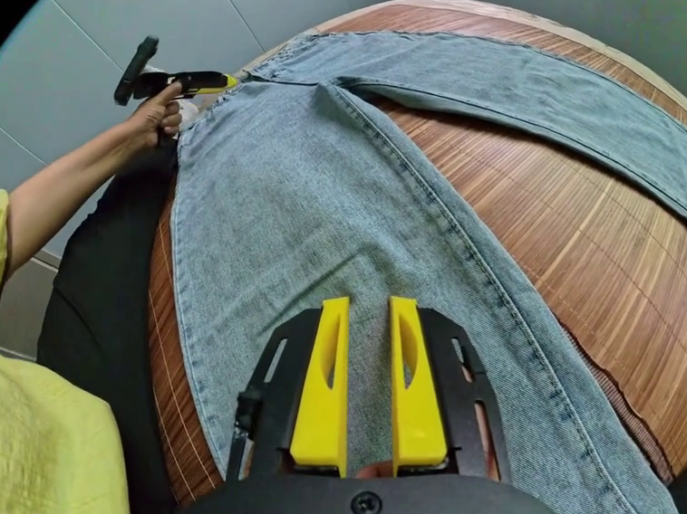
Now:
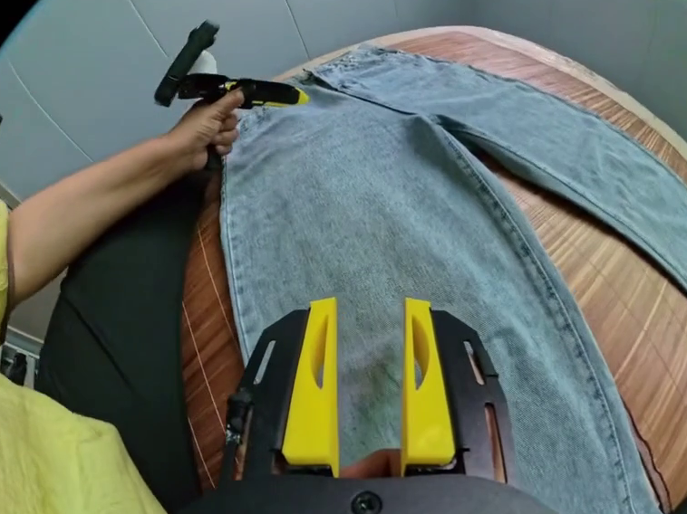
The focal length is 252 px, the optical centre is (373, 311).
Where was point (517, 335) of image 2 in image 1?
[387, 245]
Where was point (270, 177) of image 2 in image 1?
[209, 168]
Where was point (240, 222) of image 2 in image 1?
[185, 209]
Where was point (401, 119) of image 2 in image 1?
[309, 91]
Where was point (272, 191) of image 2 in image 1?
[208, 179]
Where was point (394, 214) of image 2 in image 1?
[288, 168]
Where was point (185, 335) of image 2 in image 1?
[148, 311]
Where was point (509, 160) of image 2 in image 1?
[402, 96]
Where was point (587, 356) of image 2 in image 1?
[483, 258]
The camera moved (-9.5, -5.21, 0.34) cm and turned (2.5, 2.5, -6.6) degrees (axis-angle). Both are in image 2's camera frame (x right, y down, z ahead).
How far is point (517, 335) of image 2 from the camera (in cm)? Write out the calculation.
Match in image 1: (387, 245)
Lens distortion: too large to triangulate
Depth ≈ 16.1 cm
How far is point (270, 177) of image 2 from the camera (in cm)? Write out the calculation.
Match in image 1: (209, 168)
Lens distortion: too large to triangulate
Depth ≈ 27.8 cm
